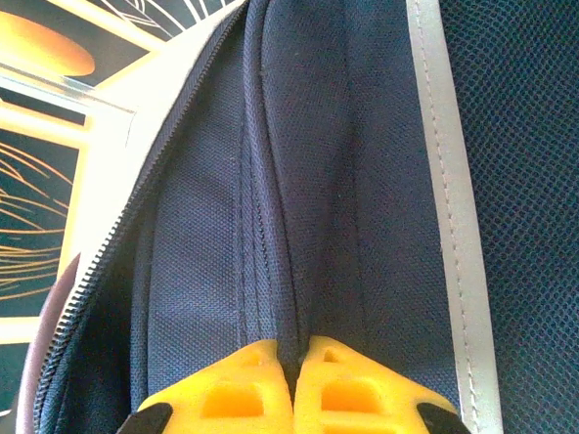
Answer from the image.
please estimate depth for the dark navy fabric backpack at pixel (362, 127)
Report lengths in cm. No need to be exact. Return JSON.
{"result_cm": 12}
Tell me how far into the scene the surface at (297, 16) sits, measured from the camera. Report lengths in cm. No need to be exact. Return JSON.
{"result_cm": 12}
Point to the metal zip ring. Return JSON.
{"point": null}
